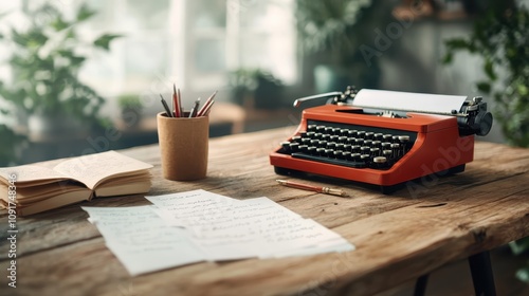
**Depth-wise, which is further back, the spot at (171,245) or the typewriter keyboard?**
The typewriter keyboard

**Estimate how far the typewriter keyboard at (349,145) lies from the cup of pencils at (184,139) in the physical scene. Answer in meters.**
0.28 m

**How much distance separates the camera from the pencil at (313,188) in meters?**
1.60 m

**Work out how far the orange typewriter is from the camera's viewpoint. Answer in meters.**
1.67 m

**What distance is the cup of pencils at (184,139) from the camera at in meters?**
1.66 m

**How far does the camera sit from the spot at (92,251) in meters?**
1.32 m

